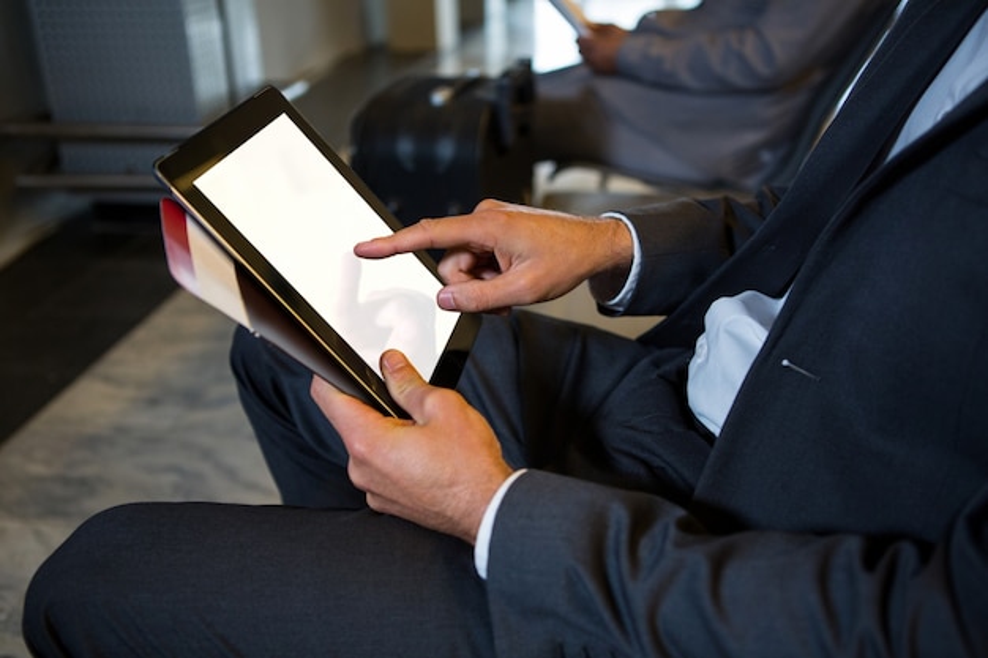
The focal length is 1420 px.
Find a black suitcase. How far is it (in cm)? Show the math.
Position in the image: (447, 142)
Edges: (351, 164), (531, 122)
Size in pixels = √((531 − 351)² + (164 − 122)²) = 185 px
Real size ≈ 27.5 cm
Distance from the camera = focal length × real size ÷ size in pixels = 1420 × 27.5 ÷ 185 = 211.1 cm
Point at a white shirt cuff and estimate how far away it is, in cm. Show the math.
Position in the image: (490, 526)
Edges: (477, 573), (516, 471)
Size in pixels = √((516 − 477)² + (573 − 471)²) = 109 px
Real size ≈ 7.0 cm
Distance from the camera = focal length × real size ÷ size in pixels = 1420 × 7.0 ÷ 109 = 91.2 cm
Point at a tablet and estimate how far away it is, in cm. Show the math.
Position in the image: (316, 242)
Edges: (205, 128), (452, 384)
Size in pixels = √((452 − 205)² + (384 − 128)²) = 356 px
Real size ≈ 24.3 cm
Distance from the camera = focal length × real size ÷ size in pixels = 1420 × 24.3 ÷ 356 = 96.9 cm
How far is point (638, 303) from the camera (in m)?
1.178
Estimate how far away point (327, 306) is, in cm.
95.9
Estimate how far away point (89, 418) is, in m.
1.863
